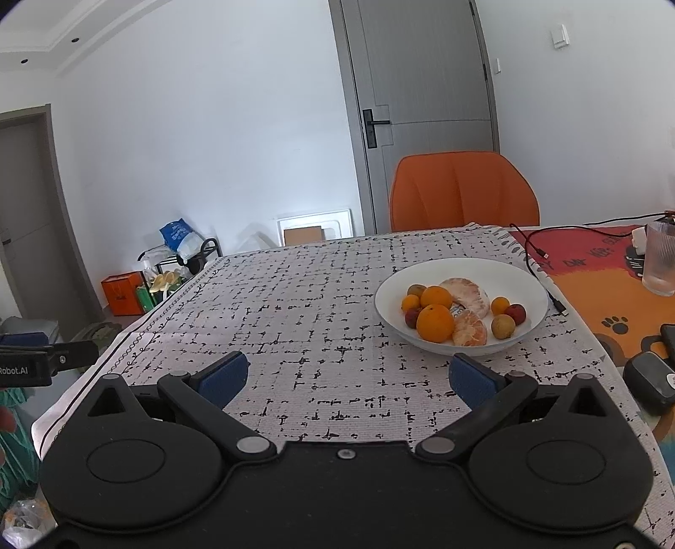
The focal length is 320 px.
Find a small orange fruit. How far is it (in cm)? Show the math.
Position in the image: (434, 321)
Edges: (417, 319), (454, 326)
Span in the image = sqrt((454 - 417)^2 + (326 - 319)^2) = 38 px
True span ≈ 4.0 cm
Depth = focal length * true span / span in the image = 320 * 4.0 / 38 = 33.7 cm
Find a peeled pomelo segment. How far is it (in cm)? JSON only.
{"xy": [469, 332], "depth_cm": 29.8}
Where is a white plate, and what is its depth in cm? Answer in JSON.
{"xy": [500, 279], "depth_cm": 38.4}
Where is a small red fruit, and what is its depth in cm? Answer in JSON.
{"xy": [517, 311], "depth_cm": 31.3}
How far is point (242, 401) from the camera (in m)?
0.29
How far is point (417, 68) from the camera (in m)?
1.48
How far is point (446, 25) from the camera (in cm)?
133.9
